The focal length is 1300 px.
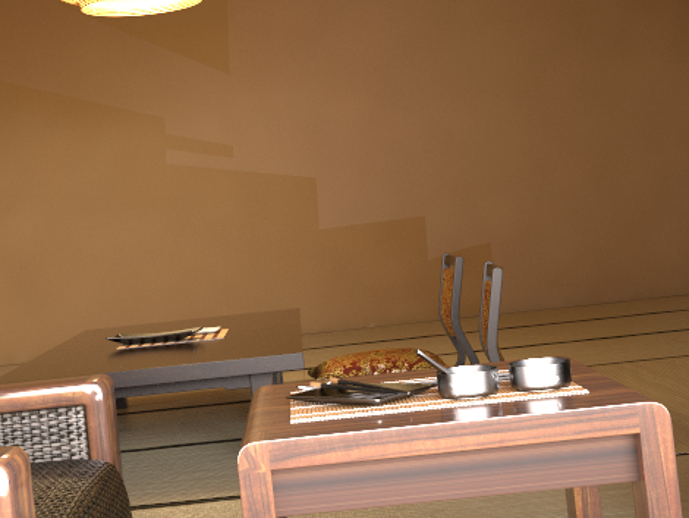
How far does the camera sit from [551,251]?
8.66 meters

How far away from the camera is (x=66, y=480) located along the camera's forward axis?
1.98 m

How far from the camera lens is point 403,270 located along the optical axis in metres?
8.62

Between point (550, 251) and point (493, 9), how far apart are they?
164cm

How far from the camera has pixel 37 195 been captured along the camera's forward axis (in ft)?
27.9

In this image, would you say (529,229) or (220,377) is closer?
(220,377)

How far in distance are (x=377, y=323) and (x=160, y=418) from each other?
3387 mm

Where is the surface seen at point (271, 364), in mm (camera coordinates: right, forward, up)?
(-225, 4020, -324)

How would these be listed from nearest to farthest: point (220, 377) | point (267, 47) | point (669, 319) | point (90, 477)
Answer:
point (90, 477) → point (220, 377) → point (669, 319) → point (267, 47)

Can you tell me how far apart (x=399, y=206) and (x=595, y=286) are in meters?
1.39

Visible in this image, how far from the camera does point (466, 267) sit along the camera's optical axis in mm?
8643

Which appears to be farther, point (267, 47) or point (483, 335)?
point (267, 47)

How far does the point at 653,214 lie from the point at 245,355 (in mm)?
5177

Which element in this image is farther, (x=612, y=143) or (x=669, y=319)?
(x=612, y=143)

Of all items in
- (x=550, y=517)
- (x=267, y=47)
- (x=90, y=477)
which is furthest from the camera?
(x=267, y=47)

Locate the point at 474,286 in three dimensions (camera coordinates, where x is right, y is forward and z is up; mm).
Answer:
(849, 8645, -180)

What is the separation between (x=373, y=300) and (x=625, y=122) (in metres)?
2.03

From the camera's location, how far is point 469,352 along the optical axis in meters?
5.33

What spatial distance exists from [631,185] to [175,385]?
5202 millimetres

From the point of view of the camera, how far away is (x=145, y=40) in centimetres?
851

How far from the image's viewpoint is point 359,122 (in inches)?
338

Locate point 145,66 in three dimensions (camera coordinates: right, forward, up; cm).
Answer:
(-132, 852, 127)

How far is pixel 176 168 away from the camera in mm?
8548
